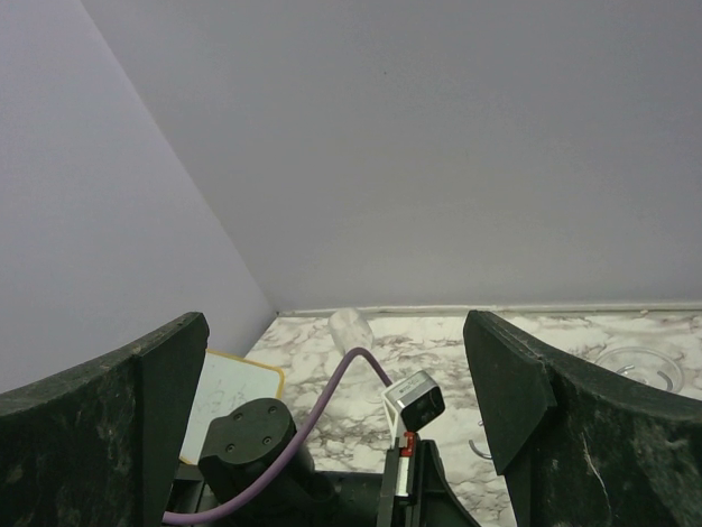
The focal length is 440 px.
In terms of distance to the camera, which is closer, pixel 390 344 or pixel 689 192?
pixel 689 192

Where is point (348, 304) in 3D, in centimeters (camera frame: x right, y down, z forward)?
(-0.7, 10.2, 110.8)

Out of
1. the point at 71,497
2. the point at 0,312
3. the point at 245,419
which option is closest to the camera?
the point at 71,497

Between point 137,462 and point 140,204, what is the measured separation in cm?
96.1

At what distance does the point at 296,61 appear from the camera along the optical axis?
771mm

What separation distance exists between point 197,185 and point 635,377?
3.195 feet

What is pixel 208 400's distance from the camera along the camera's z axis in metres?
0.85

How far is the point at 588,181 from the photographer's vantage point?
68.5 centimetres

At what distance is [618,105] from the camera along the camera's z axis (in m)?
0.61

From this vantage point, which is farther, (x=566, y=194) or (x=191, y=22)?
(x=191, y=22)

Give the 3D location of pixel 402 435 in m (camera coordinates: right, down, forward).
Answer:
(0.041, 0.137, 0.349)

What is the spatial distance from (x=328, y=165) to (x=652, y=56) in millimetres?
543

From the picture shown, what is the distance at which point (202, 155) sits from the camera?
100.8 cm

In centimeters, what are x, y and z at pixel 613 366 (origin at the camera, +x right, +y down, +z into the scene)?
(40.9, 15.9, 67.5)

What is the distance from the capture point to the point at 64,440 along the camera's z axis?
75mm

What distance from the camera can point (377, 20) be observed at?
26.48 inches

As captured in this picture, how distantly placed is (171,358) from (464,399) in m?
0.69

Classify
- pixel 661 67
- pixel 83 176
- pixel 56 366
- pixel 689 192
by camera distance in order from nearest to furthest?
pixel 661 67, pixel 689 192, pixel 56 366, pixel 83 176

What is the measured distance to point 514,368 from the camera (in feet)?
0.34

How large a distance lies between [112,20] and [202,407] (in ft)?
2.60

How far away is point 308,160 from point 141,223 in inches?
15.40

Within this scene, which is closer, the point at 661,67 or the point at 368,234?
the point at 661,67

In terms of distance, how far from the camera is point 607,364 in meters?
0.68
